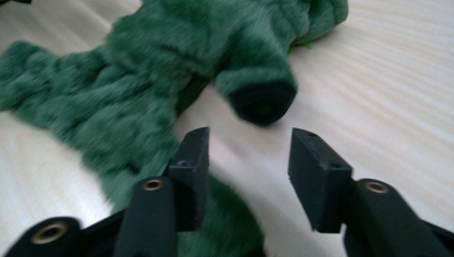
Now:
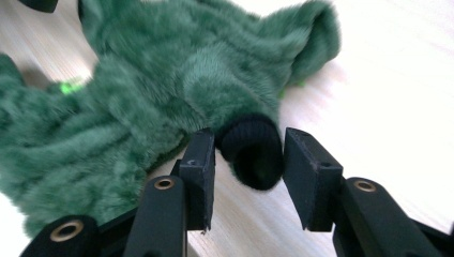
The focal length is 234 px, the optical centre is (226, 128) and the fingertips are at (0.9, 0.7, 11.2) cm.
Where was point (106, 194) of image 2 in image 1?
[145, 125]
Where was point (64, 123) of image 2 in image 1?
[98, 73]
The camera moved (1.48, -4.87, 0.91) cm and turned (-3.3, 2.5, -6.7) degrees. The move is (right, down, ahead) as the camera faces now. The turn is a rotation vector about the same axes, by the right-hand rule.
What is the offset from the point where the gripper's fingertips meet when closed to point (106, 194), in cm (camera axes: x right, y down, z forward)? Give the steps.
Same point in image 1: (145, 125)
Lens distortion: small
Without the rotation = (145, 125) rotated by (3.3, -2.5, 6.7) degrees = (135, 101)
Parallax in y = 101 - 194 = -93 px
Pixels from centre = 101 - 128 = -27 px
Depth = (focal length * move down - pixels from centre * move ahead) / parallax = (234 * (-4.87) - (-27) * 0.91) / (-93) = (-1139.58 - (-24.57)) / (-93) = -1115.01 / (-93) = 12.0 cm
Right of the camera = (x - centre x) * depth / focal length = (106 - 226) * 12.0 / 234 = -6.2 cm
Down from the camera = (y - centre y) * depth / focal length = (194 - 128) * 12.0 / 234 = 3.4 cm
From the fingertips = (right, down, depth) - fingertips = (-6.2, 3.4, 12.0) - (0.9, 0.7, 11.2) = (-7.1, 2.7, 0.8) cm
If I closed now, would that point be between the fingertips? no
